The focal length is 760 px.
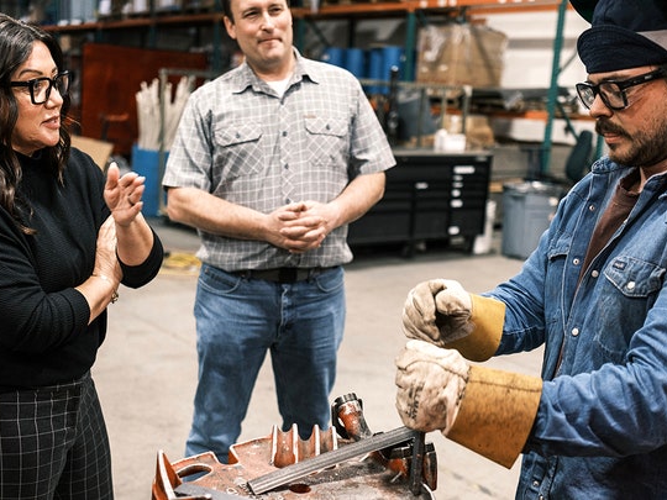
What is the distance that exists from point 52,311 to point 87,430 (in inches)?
14.2

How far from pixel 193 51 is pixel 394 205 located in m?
5.43

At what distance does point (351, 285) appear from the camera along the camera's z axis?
5.74m

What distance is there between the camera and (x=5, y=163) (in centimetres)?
153

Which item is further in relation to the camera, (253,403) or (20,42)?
(253,403)

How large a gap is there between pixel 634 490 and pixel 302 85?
1.51m

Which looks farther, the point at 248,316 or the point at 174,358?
the point at 174,358

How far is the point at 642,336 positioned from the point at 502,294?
1.52 feet

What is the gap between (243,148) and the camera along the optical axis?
2223 millimetres

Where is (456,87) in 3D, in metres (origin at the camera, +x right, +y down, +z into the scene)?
(1.15, -1.53, 7.14)

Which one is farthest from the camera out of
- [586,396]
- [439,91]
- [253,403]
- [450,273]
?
[439,91]

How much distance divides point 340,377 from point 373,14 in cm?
603

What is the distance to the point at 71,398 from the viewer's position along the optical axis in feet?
5.32

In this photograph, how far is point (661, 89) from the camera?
117 cm

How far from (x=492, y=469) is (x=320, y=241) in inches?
59.2

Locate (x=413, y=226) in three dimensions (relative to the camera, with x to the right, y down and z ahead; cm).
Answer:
(70, -21, 666)

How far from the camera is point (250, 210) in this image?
7.11ft

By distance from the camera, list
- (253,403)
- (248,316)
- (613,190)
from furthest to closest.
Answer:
(253,403) → (248,316) → (613,190)

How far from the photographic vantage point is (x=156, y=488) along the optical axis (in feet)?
3.91

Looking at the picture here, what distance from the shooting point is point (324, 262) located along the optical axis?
89.1 inches

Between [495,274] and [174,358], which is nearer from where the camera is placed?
[174,358]

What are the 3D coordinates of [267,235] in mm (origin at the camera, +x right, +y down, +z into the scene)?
(-187, -42, 2133)

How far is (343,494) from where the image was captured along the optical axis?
122 centimetres
